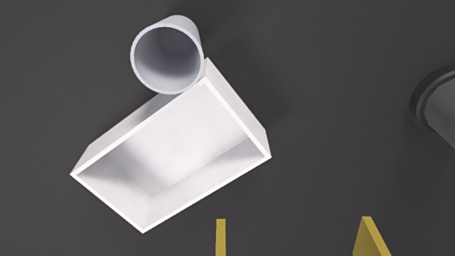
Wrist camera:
Only counting the approach direction, the point at (357, 200) is forward of the fingertip plane by 28.6 centimetres.
The fingertips would draw even with the point at (234, 57) after a forward move of 28.6 centimetres.
Measured from the fingertips, the bin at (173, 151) is 33.3 centimetres away.
The distance from the fingertips to the cup is 28.6 centimetres.
The separation between the fingertips and the point at (284, 161) measures 33.6 centimetres.
To bring the tool in line with the point at (234, 57), nudge it left.
The side offset from the fingertips to the point at (357, 200) works out to 17.6 centimetres to the right.
